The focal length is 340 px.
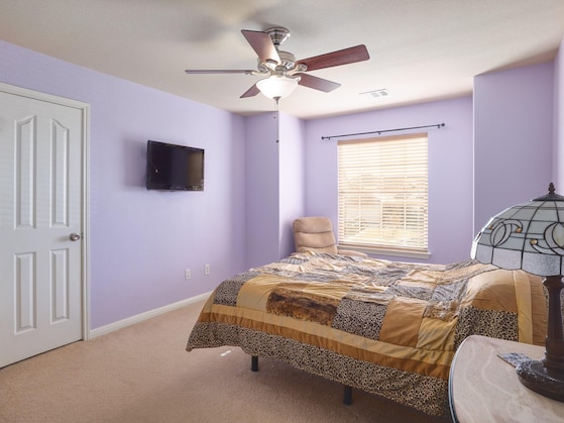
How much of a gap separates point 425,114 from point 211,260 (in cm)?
329

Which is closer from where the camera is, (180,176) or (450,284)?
(450,284)

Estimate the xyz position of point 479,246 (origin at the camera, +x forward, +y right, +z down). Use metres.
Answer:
(1.18, 0.66, 0.12)

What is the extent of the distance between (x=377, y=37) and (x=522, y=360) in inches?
87.9

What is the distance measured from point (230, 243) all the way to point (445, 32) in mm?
3427

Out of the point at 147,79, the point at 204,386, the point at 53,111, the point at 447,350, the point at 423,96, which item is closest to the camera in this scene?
the point at 447,350

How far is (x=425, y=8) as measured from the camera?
217cm

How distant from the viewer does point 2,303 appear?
2.50m

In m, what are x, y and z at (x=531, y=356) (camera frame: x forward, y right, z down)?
(1.30, 0.92, 0.54)

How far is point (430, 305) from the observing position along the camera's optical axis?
6.41ft

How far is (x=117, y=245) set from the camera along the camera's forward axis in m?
3.33

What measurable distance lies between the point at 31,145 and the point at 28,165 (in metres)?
0.16

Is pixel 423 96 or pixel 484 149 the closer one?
pixel 484 149

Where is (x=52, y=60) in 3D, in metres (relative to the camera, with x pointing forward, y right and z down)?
(2.78, -1.94, -1.28)

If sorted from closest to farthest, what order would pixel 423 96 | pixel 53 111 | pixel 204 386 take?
pixel 204 386
pixel 53 111
pixel 423 96

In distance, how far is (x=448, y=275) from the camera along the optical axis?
2.61 metres

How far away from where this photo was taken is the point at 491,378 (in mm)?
1165

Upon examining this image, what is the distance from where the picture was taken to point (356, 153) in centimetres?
483

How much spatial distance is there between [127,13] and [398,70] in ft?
7.59

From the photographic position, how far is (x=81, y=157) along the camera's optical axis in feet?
9.86

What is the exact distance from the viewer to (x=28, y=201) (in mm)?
2655

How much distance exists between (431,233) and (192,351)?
314cm

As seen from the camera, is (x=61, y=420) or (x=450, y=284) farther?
(x=450, y=284)
